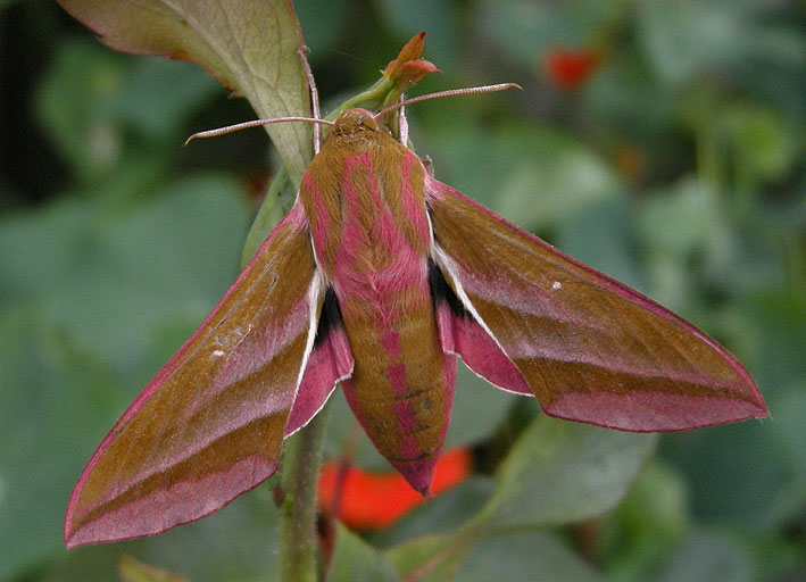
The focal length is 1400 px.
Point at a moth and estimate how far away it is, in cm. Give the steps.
Location: (389, 342)
Edge pixels: (82, 473), (673, 314)
Size in the image = √((673 − 82)² + (473 − 314)²) = 612 px
Actual size ≈ 4.5 cm
Distance from the camera = focal length × actual size / size in the image = 1400 × 4.5 / 612 = 10.3 cm
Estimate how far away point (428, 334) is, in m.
0.104
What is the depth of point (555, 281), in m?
0.105
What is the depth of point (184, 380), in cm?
10.0
